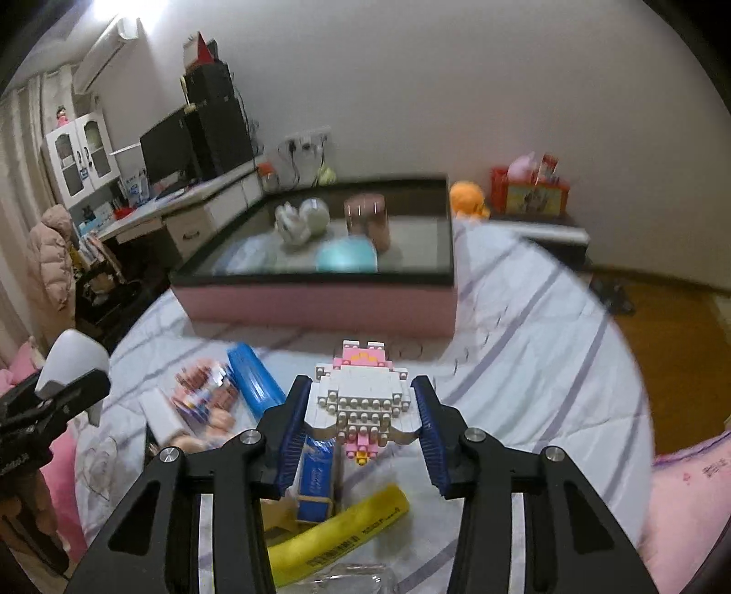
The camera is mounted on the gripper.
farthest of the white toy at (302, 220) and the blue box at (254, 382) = the white toy
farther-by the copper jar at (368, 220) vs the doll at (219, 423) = 13.5 centimetres
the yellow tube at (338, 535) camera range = 9.7 centimetres
